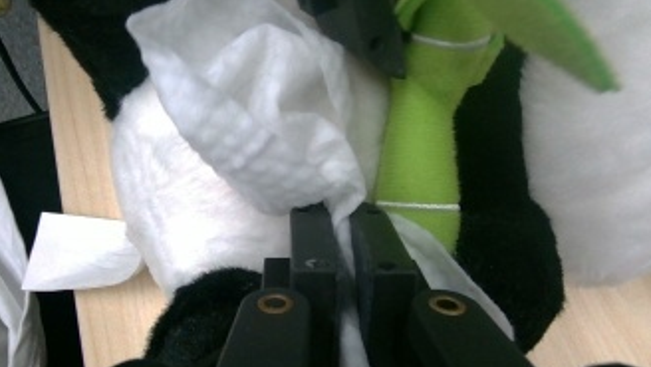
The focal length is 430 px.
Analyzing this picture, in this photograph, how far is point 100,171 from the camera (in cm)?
19.8

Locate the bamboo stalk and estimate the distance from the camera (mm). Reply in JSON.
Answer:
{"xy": [421, 151], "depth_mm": 104}

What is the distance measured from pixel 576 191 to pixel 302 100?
0.08 m

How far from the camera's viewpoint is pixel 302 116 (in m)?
0.07

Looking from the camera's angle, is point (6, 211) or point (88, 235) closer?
point (88, 235)

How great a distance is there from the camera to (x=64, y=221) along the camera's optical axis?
189 millimetres

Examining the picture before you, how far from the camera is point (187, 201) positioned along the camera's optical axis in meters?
0.09

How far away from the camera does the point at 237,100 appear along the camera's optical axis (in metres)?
0.07

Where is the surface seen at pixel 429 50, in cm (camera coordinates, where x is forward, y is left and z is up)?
(9.8, -2.3, 2.9)

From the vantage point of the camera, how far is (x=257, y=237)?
84mm

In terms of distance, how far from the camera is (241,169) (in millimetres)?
70

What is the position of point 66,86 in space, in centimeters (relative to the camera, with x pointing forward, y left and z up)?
(21.1, 13.2, 5.0)

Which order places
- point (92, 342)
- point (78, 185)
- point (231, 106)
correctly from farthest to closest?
point (78, 185) > point (92, 342) > point (231, 106)

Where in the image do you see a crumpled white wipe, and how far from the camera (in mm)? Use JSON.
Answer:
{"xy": [255, 114], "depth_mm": 68}

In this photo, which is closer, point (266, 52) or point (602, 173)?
point (266, 52)

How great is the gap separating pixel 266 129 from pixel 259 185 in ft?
0.04

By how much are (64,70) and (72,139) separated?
0.130 feet

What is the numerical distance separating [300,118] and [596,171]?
0.08m

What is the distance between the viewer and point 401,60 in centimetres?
9.3
